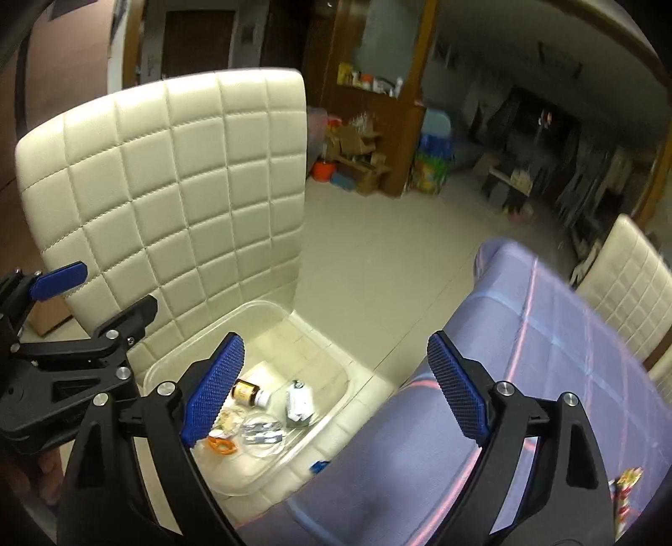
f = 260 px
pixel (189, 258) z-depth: 0.31 metres
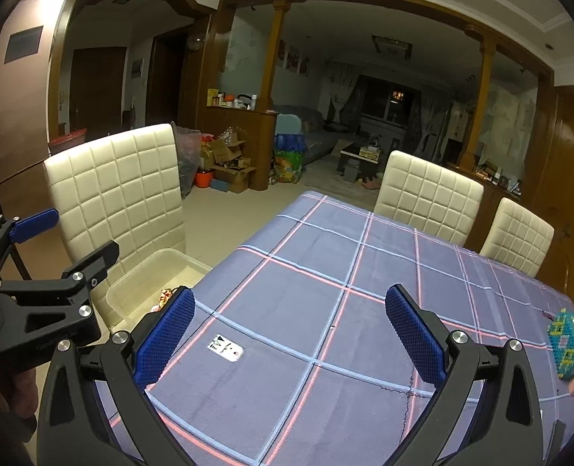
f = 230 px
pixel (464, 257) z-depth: 0.55 metres
